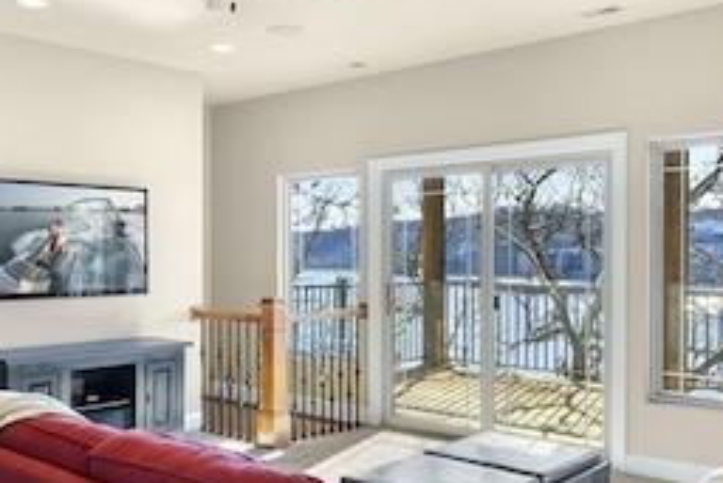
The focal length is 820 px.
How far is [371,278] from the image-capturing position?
6.31m

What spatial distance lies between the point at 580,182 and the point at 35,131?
135 inches

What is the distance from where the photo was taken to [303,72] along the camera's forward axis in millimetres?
6163

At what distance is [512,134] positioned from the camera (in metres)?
5.54

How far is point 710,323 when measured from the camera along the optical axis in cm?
492

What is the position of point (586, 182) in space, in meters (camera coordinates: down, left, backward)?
(-0.36, -1.36, -5.34)

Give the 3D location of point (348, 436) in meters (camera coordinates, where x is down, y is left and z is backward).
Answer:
(1.40, 0.12, -5.88)

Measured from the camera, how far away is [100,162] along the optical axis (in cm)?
530

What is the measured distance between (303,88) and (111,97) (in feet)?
5.96

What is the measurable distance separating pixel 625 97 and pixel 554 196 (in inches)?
29.7

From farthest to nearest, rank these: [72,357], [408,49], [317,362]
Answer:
[317,362] > [408,49] > [72,357]

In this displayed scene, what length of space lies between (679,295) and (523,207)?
1119mm

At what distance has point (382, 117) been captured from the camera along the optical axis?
6259 mm

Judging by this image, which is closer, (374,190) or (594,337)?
(594,337)

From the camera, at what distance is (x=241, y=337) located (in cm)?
622

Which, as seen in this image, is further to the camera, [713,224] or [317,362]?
[317,362]

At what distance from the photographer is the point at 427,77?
19.7 feet

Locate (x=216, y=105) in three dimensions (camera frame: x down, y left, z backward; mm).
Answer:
(-1220, 1342, -7369)

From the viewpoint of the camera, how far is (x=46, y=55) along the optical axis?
5006 mm

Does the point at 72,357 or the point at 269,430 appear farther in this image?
the point at 269,430

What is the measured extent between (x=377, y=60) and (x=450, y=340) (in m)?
2.05

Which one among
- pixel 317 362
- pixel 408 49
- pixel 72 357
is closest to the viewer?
pixel 72 357

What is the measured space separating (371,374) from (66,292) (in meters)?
2.40
